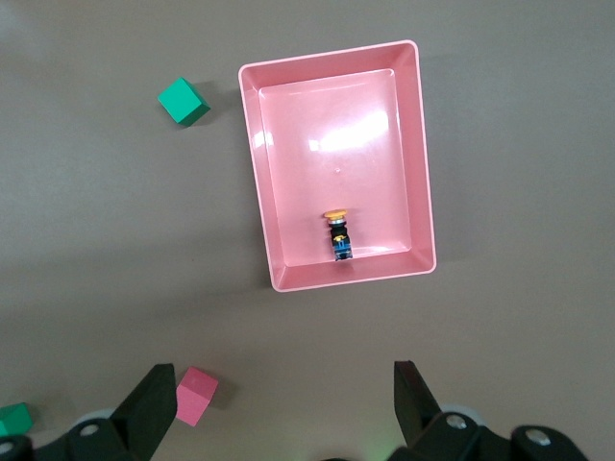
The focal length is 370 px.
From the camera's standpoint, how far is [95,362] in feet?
2.237

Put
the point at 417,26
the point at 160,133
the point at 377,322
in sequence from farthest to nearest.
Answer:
the point at 377,322 > the point at 160,133 > the point at 417,26

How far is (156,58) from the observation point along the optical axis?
584 mm

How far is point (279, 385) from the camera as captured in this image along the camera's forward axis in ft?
2.237

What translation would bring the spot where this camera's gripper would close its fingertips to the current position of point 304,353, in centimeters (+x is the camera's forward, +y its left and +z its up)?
(50.5, -0.1, -16.0)

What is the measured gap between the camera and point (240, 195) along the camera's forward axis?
621 mm

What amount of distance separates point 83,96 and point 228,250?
1.121 feet

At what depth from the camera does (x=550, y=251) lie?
2.050 feet

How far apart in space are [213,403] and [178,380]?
79 mm

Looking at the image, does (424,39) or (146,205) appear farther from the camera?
(146,205)

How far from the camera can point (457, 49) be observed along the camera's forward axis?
0.572 meters

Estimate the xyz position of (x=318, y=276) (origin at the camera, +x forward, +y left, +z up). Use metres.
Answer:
(0.577, -0.014, -0.068)

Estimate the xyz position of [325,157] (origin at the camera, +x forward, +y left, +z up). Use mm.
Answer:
(605, -25, 122)

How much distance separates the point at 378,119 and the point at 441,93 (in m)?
0.107

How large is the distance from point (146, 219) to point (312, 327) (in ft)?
1.123

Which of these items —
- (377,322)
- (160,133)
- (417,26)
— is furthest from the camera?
(377,322)

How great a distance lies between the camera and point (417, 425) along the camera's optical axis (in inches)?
4.56

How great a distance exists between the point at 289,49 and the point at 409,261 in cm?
38.2

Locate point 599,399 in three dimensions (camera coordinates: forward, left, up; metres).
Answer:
(0.672, -0.527, -0.304)

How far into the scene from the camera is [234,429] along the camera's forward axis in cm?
70.1

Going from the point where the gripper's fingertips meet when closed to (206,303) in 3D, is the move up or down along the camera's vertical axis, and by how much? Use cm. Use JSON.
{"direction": "down", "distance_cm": 6.6}

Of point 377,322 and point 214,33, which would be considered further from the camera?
point 377,322

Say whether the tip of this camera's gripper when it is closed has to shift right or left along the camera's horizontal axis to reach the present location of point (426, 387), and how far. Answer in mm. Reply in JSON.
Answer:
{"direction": "right", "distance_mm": 50}

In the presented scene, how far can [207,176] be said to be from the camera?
0.616 metres

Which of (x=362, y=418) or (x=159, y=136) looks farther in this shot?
(x=362, y=418)

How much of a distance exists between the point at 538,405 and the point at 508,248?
0.308 m

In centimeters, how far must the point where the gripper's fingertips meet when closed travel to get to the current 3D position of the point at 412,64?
46.9
